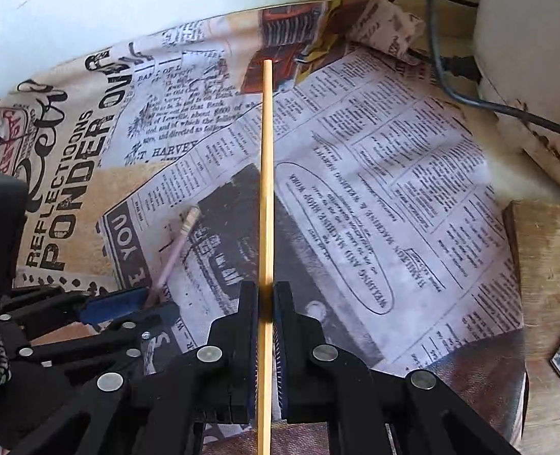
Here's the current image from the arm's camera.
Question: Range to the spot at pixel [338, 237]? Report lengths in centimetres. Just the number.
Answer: 20.6

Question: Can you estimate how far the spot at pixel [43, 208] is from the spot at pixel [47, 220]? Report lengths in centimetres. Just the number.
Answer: 2.3

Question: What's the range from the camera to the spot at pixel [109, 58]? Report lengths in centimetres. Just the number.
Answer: 28.9

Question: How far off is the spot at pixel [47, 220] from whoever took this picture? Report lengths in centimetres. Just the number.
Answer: 27.0

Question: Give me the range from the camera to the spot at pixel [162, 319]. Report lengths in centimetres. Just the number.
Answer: 18.2

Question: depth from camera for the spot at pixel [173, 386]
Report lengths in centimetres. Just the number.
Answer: 6.5

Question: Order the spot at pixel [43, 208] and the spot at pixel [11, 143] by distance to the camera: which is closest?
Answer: spot at pixel [43, 208]

